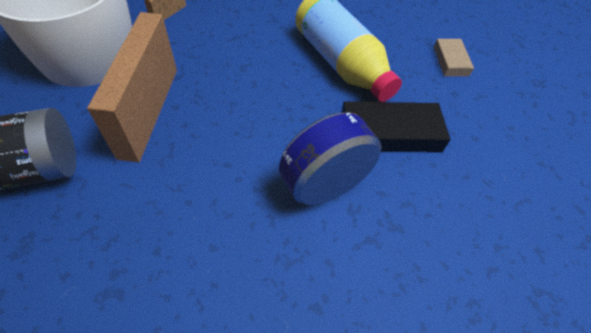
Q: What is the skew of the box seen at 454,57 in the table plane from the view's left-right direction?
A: 88 deg
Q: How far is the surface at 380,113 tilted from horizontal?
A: 0 deg
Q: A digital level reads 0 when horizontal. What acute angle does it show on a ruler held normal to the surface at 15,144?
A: 57 deg
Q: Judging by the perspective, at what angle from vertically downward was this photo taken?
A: 34 deg
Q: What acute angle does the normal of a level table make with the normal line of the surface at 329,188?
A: 90 deg
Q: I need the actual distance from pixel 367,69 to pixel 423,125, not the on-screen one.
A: 80 millimetres
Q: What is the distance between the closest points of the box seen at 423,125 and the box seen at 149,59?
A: 189 millimetres
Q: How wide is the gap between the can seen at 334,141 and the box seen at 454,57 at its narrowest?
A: 174 millimetres
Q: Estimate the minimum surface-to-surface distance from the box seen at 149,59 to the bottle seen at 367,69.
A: 150 millimetres
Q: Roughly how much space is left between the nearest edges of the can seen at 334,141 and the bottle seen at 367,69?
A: 69 millimetres
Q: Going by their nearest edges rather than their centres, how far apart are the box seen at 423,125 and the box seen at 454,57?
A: 70 millimetres
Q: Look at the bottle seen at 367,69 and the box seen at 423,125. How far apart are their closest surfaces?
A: 5 millimetres
